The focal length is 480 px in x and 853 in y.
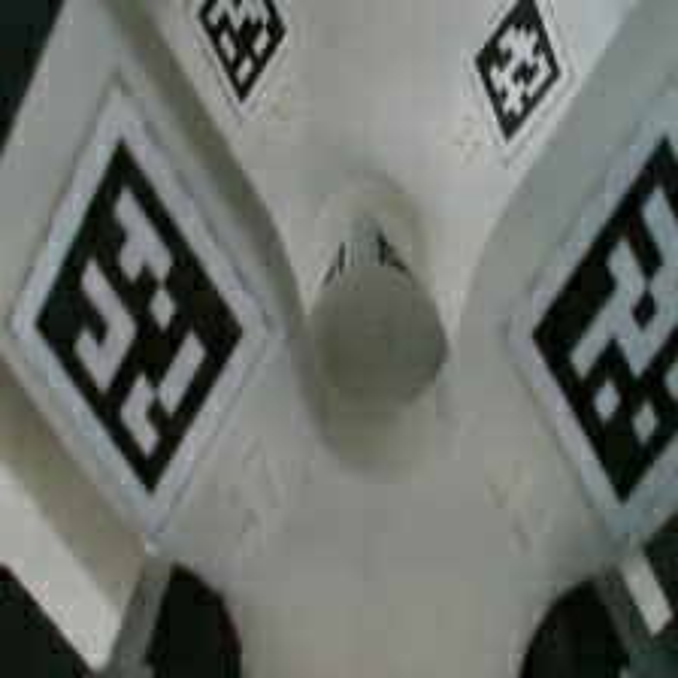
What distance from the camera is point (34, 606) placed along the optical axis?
0.212m

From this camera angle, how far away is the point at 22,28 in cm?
15.5

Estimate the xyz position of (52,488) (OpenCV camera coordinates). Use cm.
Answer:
(-10.4, 3.1, 17.2)

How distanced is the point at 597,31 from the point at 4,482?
0.213m

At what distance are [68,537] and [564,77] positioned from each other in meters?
0.192

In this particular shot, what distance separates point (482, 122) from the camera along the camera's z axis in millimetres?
159

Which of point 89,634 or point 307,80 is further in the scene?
point 89,634

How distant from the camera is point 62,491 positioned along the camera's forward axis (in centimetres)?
17.5

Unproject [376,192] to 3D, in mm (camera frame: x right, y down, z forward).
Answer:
(11, -26, 159)

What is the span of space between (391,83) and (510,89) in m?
0.038

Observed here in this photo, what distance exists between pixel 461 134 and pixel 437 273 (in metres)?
0.028

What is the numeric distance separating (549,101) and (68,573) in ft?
0.626

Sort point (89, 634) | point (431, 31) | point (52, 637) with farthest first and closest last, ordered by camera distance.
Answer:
point (52, 637) → point (89, 634) → point (431, 31)

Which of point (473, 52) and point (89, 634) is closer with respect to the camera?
point (473, 52)

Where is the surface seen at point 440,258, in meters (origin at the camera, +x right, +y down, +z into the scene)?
(0.034, -0.015, 0.170)

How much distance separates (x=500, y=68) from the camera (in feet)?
0.509

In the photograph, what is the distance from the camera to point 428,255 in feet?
0.558

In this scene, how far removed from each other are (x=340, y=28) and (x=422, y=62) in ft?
0.089

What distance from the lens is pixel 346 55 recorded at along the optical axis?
15.5 cm

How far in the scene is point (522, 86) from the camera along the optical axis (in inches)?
6.15

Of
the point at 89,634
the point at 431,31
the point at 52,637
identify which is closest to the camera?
the point at 431,31

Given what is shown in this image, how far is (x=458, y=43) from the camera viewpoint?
0.154 metres

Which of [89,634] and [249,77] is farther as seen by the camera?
[89,634]
